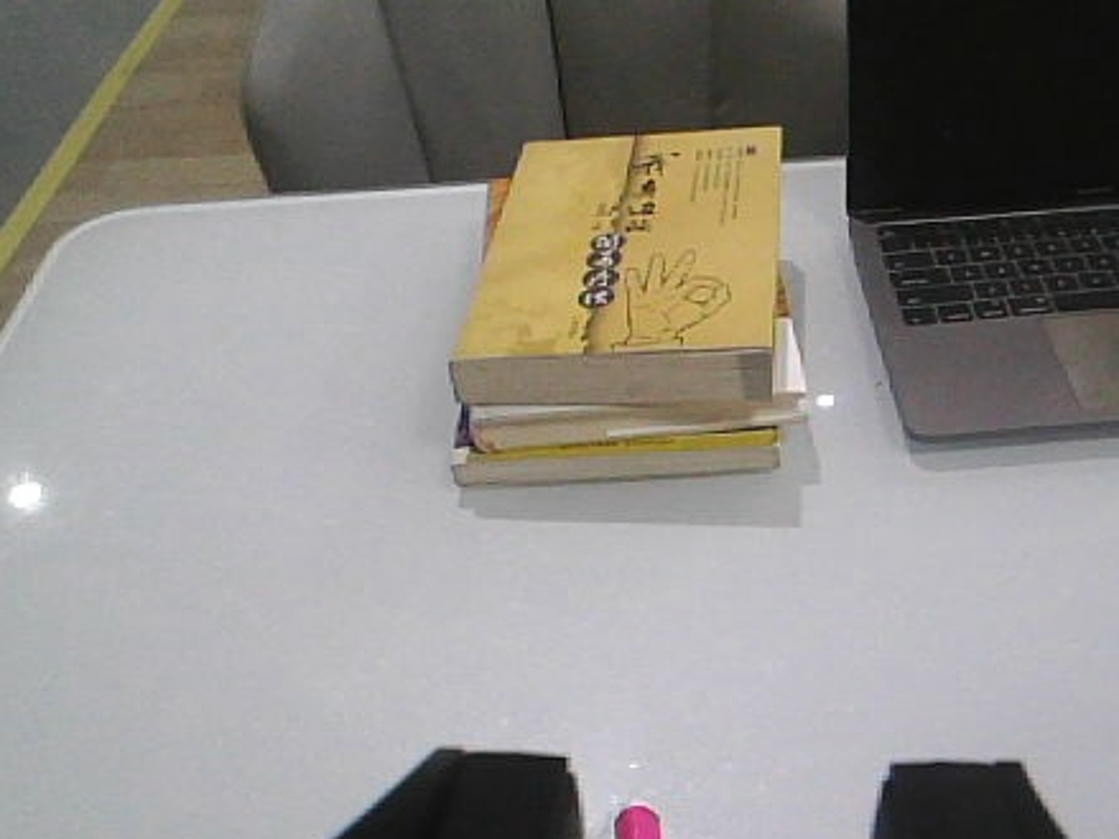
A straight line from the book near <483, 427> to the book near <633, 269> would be 10.6 cm long.
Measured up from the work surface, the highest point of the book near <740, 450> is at 1.6 cm.
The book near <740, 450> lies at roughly 58.0 cm from the camera.
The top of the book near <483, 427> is 3.5 cm above the work surface.
